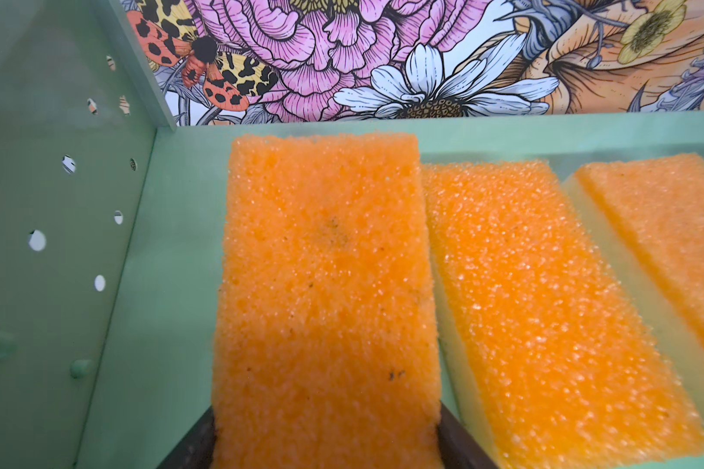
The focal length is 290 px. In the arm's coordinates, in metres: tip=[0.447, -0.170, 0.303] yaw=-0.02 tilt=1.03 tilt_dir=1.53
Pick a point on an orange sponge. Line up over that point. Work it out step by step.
Orange sponge: at (669, 202)
Going straight down, the gripper lands at: (325, 419)
Offset right in the image ≈ 0.160 m
Offset up in the image ≈ 0.082 m
Image right, in the arm's axes = (cos(yaw), sin(yaw)) = (cos(-0.02), sin(-0.02)) = (1.000, -0.020)
Image up, in the arm's axes = (-sin(yaw), cos(yaw)) = (0.020, 1.000)
Move = offset right × image right + offset up × image up = 0.160 × (1.000, -0.020) + 0.082 × (0.020, 1.000) = (0.162, 0.079) m
Target = tip + move = (0.447, -0.170) + (0.162, 0.079) = (0.609, -0.091) m
Distance to move = √(0.162² + 0.079²) = 0.180 m
Lined up to begin with (within 0.02 m)? 0.180 ≥ 0.02, so no
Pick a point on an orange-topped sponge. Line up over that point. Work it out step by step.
Orange-topped sponge: at (562, 374)
Going straight down, the gripper lands at: (325, 419)
Offset right in the image ≈ 0.080 m
Offset up in the image ≈ 0.012 m
Image right, in the arm's axes = (cos(yaw), sin(yaw)) = (cos(-0.02), sin(-0.02)) = (1.000, -0.020)
Image up, in the arm's axes = (-sin(yaw), cos(yaw)) = (0.020, 1.000)
Move = offset right × image right + offset up × image up = 0.080 × (1.000, -0.020) + 0.012 × (0.020, 1.000) = (0.080, 0.010) m
Target = tip + move = (0.447, -0.170) + (0.080, 0.010) = (0.527, -0.160) m
Distance to move = √(0.080² + 0.010²) = 0.081 m
Lined up to begin with (within 0.02 m)? 0.081 ≥ 0.02, so no
